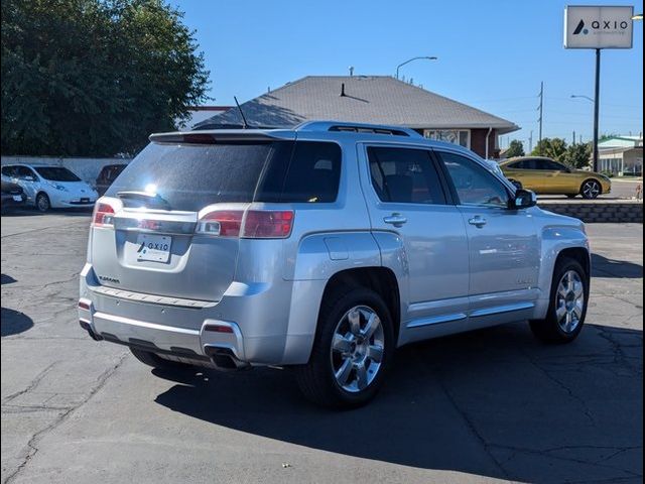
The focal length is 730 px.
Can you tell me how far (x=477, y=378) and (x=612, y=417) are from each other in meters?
1.21

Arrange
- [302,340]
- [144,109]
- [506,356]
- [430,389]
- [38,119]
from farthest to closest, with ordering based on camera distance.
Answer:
[144,109]
[38,119]
[506,356]
[430,389]
[302,340]

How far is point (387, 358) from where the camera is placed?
549 cm

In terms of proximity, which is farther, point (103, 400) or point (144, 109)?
point (144, 109)

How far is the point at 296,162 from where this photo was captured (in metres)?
5.04

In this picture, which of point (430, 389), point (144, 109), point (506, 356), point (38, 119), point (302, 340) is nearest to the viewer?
point (302, 340)

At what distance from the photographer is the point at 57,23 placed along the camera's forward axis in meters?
30.3

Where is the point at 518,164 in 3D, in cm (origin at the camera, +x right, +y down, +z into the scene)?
(792, -312, 2962)

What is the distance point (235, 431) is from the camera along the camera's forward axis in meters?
4.89

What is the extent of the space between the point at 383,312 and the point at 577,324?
2.91 meters

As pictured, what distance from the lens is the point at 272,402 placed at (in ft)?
18.0

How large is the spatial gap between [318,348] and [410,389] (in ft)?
3.95

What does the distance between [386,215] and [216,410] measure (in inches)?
74.5

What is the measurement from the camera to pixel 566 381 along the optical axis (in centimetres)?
604

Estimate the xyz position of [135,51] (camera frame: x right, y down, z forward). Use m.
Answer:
(-8.58, -8.72, 33.62)

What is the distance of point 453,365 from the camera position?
654 centimetres

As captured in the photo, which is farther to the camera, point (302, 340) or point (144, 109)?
point (144, 109)

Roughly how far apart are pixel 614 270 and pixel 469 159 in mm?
6874

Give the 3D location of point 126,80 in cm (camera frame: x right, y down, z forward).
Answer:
(-871, -719, 3256)

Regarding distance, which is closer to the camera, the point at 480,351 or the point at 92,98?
the point at 480,351

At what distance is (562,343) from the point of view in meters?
7.28

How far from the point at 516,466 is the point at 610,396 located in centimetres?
166

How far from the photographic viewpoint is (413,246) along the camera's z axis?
5602mm
